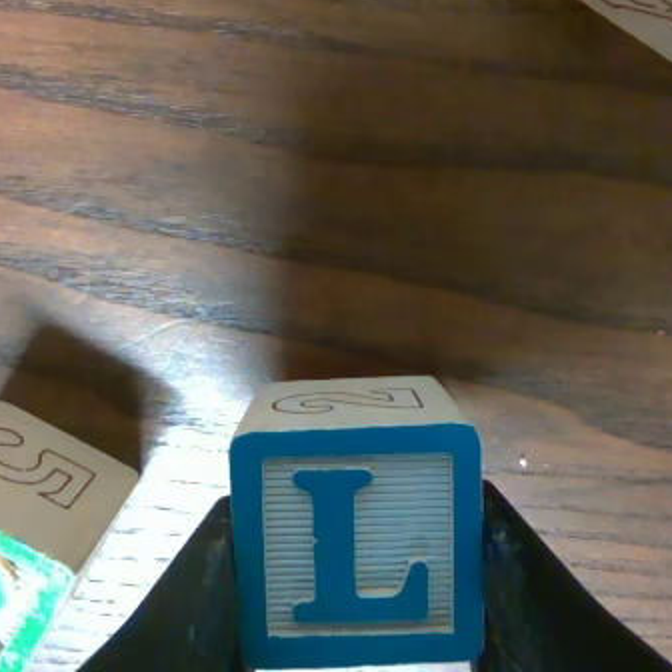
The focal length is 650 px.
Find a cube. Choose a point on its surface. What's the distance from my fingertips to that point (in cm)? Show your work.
Where the fingertips would meet: pixel (338, 547), depth ≈ 9.5 cm
Cube: pixel (357, 475), depth ≈ 8.1 cm
Forward = object depth - fingertip depth = 8.1 - 9.5 = -1.4 cm
Right of the fingertips ≈ 0.2 cm
Down from the fingertips ≈ -1.4 cm
Straight-line distance = sqrt(forward^2 + right^2 + down^2) = sqrt((-1.4)^2 + 0.2^2 + (-1.4)^2) = 2.0 cm
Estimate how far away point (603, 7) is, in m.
0.10
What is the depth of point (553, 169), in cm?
10.8
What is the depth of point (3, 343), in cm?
11.5
